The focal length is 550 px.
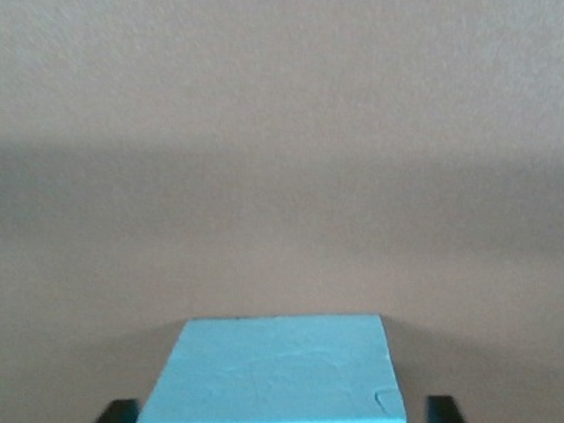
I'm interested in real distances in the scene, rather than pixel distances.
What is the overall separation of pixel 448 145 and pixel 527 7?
0.151 ft

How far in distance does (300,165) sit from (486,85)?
0.061 m

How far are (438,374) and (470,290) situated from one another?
31 millimetres

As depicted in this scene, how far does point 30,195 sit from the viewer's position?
0.177 m

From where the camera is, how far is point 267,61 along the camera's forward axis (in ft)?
0.538

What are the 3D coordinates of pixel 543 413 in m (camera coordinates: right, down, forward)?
(0.089, 0.069, 0.180)

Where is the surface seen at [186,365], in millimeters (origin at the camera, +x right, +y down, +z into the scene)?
(-25, 42, 151)

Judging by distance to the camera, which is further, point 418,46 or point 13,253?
point 13,253

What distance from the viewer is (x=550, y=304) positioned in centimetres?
17.3

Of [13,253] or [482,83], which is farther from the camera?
[13,253]

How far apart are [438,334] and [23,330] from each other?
13.6 cm

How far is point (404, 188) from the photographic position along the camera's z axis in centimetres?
16.9

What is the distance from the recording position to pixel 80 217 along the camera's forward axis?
0.178 metres

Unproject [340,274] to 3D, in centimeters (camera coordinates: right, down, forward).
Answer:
(1.9, 2.0, 17.6)

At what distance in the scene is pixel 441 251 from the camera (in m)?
0.172

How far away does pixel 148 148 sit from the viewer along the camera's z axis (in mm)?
172

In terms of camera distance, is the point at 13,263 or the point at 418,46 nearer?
the point at 418,46

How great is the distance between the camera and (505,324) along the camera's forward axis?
17.5 centimetres

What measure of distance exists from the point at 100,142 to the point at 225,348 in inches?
2.88

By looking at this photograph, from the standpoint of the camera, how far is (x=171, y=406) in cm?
13.0

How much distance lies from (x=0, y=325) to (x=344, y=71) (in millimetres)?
138
